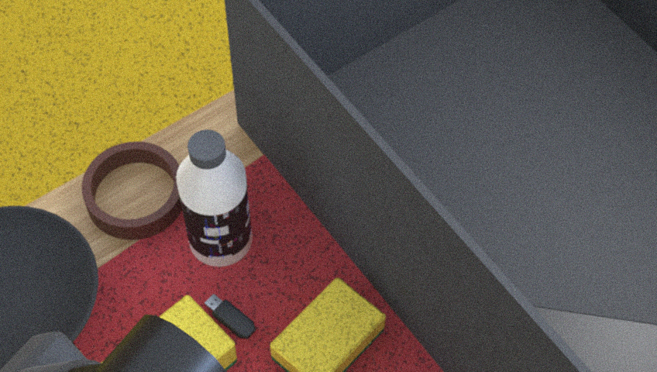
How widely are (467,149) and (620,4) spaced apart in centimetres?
23.5

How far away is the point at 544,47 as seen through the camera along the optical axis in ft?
3.824

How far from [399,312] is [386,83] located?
255 millimetres

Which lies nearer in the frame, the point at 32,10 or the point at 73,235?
the point at 73,235

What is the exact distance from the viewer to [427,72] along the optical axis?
1148 mm

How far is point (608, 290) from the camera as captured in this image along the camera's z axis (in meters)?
1.022

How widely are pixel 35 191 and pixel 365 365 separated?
3.167 feet

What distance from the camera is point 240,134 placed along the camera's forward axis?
3.645ft

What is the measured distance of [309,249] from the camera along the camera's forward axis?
1.043 m

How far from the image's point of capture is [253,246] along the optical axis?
1.044 metres

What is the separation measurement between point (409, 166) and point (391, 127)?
4.7 cm

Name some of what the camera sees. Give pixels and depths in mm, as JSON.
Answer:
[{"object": "plug", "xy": [231, 317], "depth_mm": 997}, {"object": "sponge", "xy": [328, 332], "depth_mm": 968}]

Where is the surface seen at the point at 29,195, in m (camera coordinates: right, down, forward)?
(-0.469, 0.015, 1.797)

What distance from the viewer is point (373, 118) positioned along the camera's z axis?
3.668 ft

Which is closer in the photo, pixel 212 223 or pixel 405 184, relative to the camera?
pixel 405 184

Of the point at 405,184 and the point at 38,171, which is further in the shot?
the point at 38,171

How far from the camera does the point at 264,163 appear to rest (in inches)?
42.95

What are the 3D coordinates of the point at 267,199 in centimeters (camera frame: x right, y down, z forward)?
(-5.7, 1.3, 107.0)
